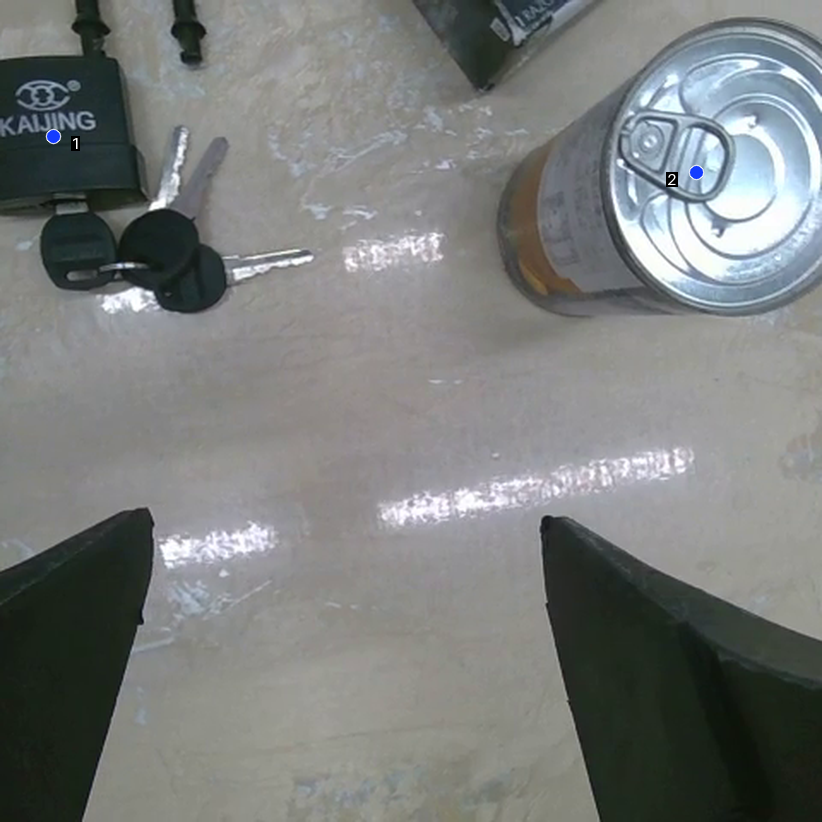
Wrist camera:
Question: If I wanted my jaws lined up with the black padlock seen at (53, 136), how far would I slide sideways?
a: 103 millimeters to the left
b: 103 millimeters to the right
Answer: a

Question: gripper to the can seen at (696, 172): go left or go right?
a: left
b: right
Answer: b

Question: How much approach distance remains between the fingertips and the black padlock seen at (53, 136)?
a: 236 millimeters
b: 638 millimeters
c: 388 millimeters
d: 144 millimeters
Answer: d

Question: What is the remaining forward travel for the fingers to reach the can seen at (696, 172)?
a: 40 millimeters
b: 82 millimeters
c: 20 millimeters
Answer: b

